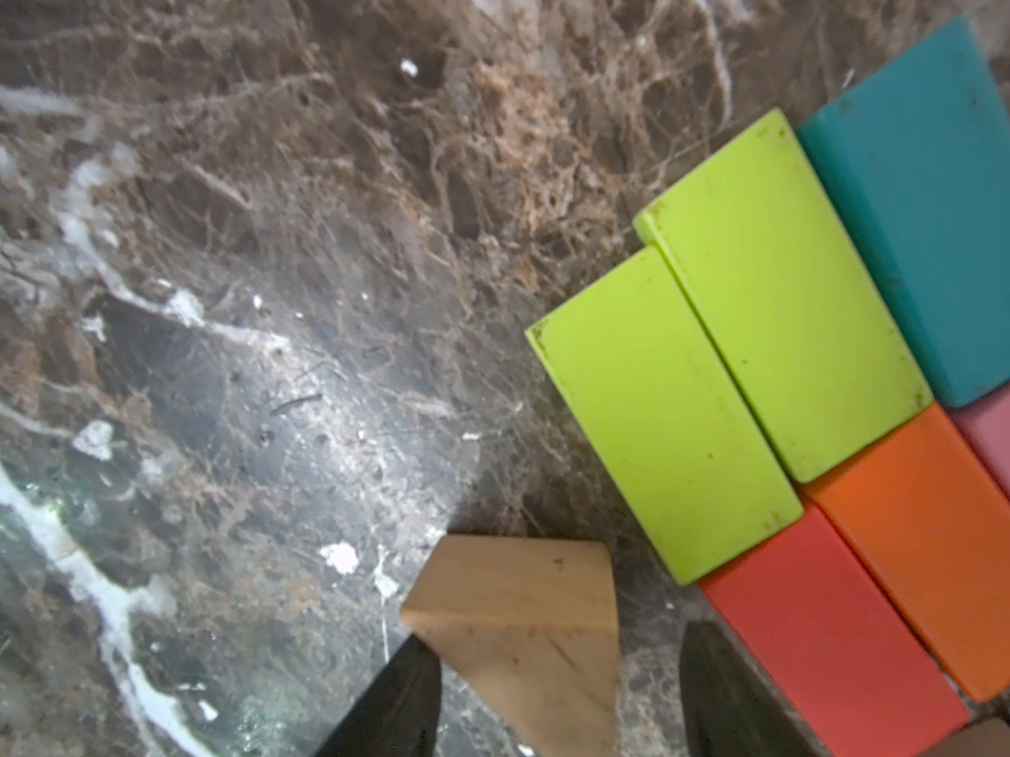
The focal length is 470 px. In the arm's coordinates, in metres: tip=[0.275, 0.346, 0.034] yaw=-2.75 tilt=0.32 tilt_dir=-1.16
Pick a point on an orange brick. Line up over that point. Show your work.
Orange brick: at (948, 547)
Going straight down, the gripper lands at: (566, 651)
Gap right in the image ~ 0.078 m
Gap up in the image ~ 0.020 m
Image right, in the arm's axes = (cos(yaw), sin(yaw)) = (cos(-2.75), sin(-2.75)) = (-0.924, -0.382)
Image up, in the arm's axes = (-sin(yaw), cos(yaw)) = (0.382, -0.924)
Move = gap right * image right + gap up * image up = 0.078 * (-0.924, -0.382) + 0.020 * (0.382, -0.924) = (-0.064, -0.048) m
Target = tip + move = (0.275, 0.346) + (-0.064, -0.048) = (0.211, 0.298) m
Length of the move = sqrt((-0.064)**2 + (-0.048)**2) = 0.080 m
Already lined up (within 0.02 m)? 0.080 >= 0.02, so no
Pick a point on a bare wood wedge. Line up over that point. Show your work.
Bare wood wedge: at (527, 621)
Going straight down, the gripper lands at: (566, 651)
Gap right in the image ~ -0.007 m
Gap up in the image ~ 0.012 m
Image right, in the arm's axes = (cos(yaw), sin(yaw)) = (cos(-2.75), sin(-2.75)) = (-0.924, -0.382)
Image up, in the arm's axes = (-sin(yaw), cos(yaw)) = (0.382, -0.924)
Move = gap right * image right + gap up * image up = -0.007 * (-0.924, -0.382) + 0.012 * (0.382, -0.924) = (0.011, -0.008) m
Target = tip + move = (0.275, 0.346) + (0.011, -0.008) = (0.286, 0.338) m
Length of the move = sqrt(0.011**2 + (-0.008)**2) = 0.014 m
Already lined up (within 0.02 m)? 0.014 < 0.02, so yes
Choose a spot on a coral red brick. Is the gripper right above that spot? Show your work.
Coral red brick: at (832, 643)
Going straight down, the gripper lands at: (566, 651)
Gap right in the image ~ 0.057 m
Gap up in the image ~ -0.002 m
Image right, in the arm's axes = (cos(yaw), sin(yaw)) = (cos(-2.75), sin(-2.75)) = (-0.924, -0.382)
Image up, in the arm's axes = (-sin(yaw), cos(yaw)) = (0.382, -0.924)
Move = gap right * image right + gap up * image up = 0.057 * (-0.924, -0.382) + (-0.002) * (0.382, -0.924) = (-0.053, -0.020) m
Target = tip + move = (0.275, 0.346) + (-0.053, -0.020) = (0.222, 0.326) m
Length of the move = sqrt((-0.053)**2 + (-0.020)**2) = 0.057 m
Lined up (within 0.02 m)? 0.057 >= 0.02, so no
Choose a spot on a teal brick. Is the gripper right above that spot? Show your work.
Teal brick: at (941, 207)
Going straight down, the gripper lands at: (566, 651)
Gap right in the image ~ 0.068 m
Gap up in the image ~ 0.081 m
Image right, in the arm's axes = (cos(yaw), sin(yaw)) = (cos(-2.75), sin(-2.75)) = (-0.924, -0.382)
Image up, in the arm's axes = (-sin(yaw), cos(yaw)) = (0.382, -0.924)
Move = gap right * image right + gap up * image up = 0.068 * (-0.924, -0.382) + 0.081 * (0.382, -0.924) = (-0.032, -0.101) m
Target = tip + move = (0.275, 0.346) + (-0.032, -0.101) = (0.243, 0.245) m
Length of the move = sqrt((-0.032)**2 + (-0.101)**2) = 0.106 m
Lined up (within 0.02 m)? 0.106 >= 0.02, so no
